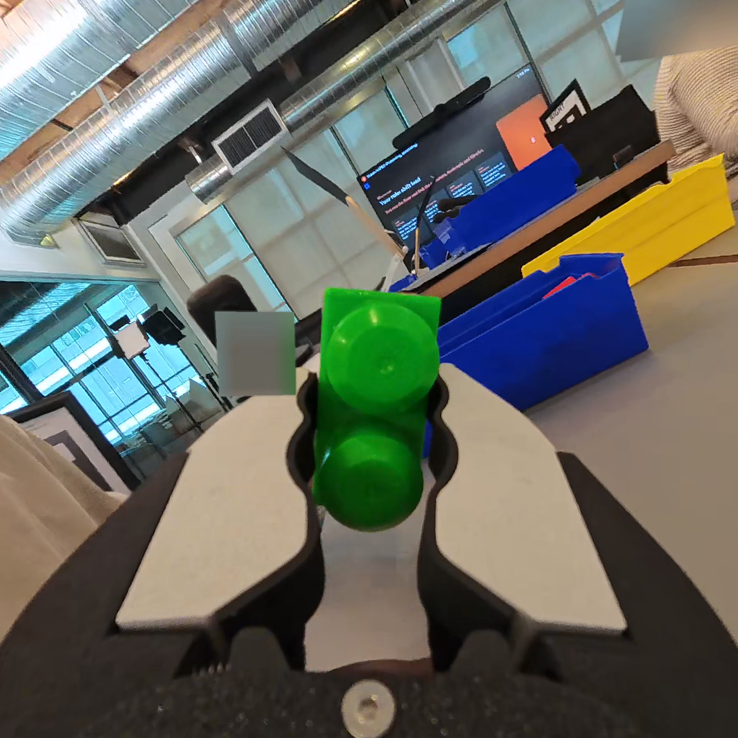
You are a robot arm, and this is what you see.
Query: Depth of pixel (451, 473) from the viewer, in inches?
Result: 3.4 inches
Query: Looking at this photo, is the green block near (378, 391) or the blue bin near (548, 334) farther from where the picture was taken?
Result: the blue bin
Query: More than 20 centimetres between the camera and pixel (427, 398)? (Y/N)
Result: N
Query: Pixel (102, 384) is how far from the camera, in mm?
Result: 4726 millimetres
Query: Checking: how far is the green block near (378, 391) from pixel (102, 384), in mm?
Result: 5431 millimetres
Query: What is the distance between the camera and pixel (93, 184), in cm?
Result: 341.8 centimetres
